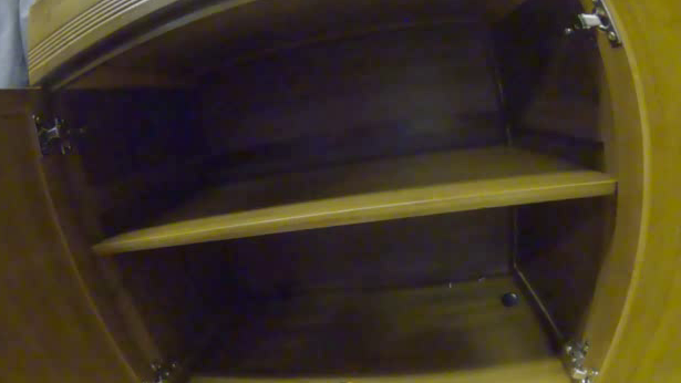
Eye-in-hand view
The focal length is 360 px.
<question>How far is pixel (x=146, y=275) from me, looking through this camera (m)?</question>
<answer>Close to 0.423 m.</answer>
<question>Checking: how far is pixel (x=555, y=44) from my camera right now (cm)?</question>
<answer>That's 29.4 cm.</answer>
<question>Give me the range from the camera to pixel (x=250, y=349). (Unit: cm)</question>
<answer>Somewhere near 51.2 cm.</answer>
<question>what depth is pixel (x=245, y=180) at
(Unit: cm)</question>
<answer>Depth: 57.3 cm.</answer>
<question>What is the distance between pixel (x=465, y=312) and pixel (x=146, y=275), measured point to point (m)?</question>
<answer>My estimate is 0.499 m.</answer>
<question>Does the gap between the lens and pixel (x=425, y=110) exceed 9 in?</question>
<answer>Yes</answer>
